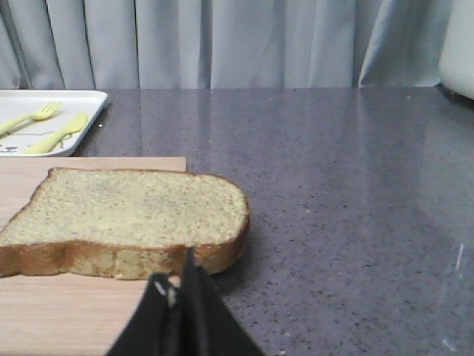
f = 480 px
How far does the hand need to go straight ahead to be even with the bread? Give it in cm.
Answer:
15.5cm
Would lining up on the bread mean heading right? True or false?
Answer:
false
